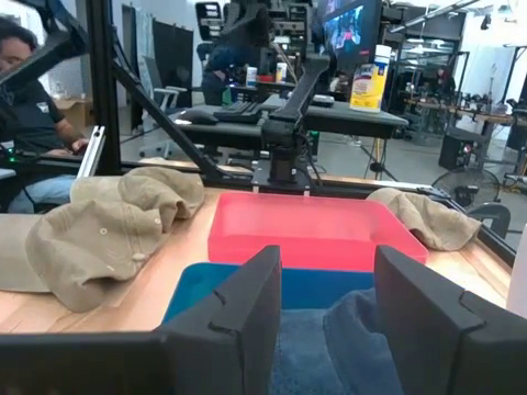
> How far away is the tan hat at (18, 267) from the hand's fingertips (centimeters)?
42.7 cm.
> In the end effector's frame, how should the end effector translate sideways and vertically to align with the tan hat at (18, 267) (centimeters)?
Left by 31.9 cm, then down by 15.1 cm.
